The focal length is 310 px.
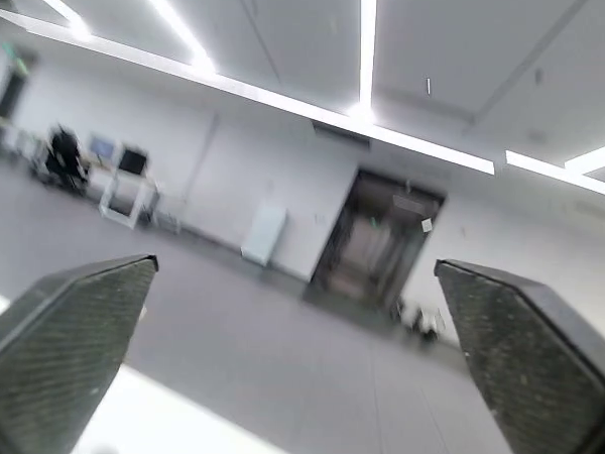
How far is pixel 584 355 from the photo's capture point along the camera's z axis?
0.060 metres

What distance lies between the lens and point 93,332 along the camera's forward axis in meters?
0.077

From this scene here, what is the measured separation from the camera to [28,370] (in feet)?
0.207

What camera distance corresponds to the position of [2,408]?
2.27 inches

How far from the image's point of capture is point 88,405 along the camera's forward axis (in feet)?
0.255

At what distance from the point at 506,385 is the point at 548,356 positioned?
0.015 m

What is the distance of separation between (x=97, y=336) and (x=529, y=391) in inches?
4.22

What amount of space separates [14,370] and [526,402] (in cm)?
11.3

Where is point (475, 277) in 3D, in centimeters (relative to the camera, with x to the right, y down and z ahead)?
(4.7, 1.4, 8.3)

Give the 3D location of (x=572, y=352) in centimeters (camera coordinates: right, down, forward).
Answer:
(5.5, 2.6, 6.1)

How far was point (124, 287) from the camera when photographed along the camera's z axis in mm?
87

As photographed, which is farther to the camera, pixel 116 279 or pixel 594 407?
pixel 116 279

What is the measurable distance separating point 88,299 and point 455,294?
10.1 cm

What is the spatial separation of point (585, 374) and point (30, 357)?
11.5 centimetres

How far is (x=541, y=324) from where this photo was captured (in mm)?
66

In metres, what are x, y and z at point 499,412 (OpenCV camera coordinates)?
(0.051, 0.048, 0.077)

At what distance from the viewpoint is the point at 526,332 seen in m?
0.069

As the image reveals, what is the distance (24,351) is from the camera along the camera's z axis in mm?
62

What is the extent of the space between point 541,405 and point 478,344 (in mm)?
18
